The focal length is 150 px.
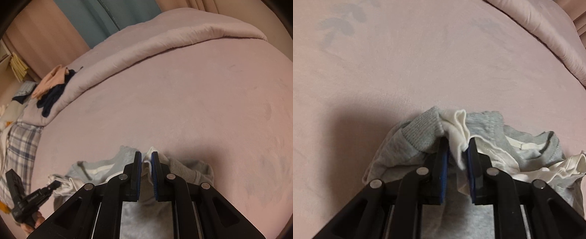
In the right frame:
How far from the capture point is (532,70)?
28.8cm

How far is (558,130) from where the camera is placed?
0.848 ft

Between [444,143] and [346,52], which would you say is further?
[346,52]

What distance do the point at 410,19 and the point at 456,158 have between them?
21.4 centimetres

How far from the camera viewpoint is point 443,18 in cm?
22.9

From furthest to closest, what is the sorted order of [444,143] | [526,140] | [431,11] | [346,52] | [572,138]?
[572,138]
[431,11]
[526,140]
[346,52]
[444,143]

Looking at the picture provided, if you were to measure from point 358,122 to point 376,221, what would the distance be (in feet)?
0.34

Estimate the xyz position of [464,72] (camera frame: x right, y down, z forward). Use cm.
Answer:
(3.4, -6.5, 20.4)

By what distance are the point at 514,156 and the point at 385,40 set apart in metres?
0.23

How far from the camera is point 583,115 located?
1.199ft

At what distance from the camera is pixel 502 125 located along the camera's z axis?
179 millimetres

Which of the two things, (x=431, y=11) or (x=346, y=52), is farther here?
(x=431, y=11)

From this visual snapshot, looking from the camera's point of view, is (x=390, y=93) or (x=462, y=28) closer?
(x=390, y=93)

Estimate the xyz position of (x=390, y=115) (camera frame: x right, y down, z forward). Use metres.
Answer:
(-0.050, -0.003, 0.149)

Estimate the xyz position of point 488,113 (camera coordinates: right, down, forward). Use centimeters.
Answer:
(5.7, -0.7, 17.3)

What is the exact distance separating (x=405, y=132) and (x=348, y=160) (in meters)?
0.07

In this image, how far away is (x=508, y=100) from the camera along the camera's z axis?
0.722ft

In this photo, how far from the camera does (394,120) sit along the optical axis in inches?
5.89

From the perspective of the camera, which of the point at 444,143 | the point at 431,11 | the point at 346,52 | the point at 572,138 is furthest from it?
the point at 572,138

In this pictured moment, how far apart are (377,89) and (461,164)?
0.11m

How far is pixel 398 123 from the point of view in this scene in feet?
0.45

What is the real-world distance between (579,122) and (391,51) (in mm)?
527

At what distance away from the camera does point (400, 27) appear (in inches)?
7.39
